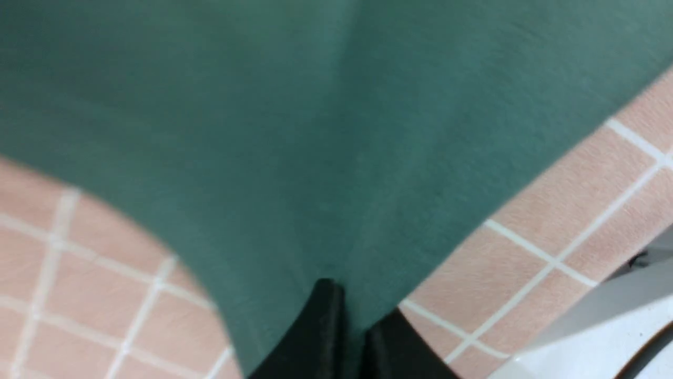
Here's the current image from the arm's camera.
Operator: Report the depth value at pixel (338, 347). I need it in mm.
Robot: 97 mm
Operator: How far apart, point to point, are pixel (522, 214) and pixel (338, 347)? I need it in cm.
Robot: 10.8 cm
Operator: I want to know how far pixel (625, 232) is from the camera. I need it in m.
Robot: 0.180 m
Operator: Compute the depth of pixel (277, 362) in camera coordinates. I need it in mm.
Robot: 79 mm
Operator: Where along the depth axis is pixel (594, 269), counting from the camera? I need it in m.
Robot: 0.190 m
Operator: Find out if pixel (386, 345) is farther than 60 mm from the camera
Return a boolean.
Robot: true
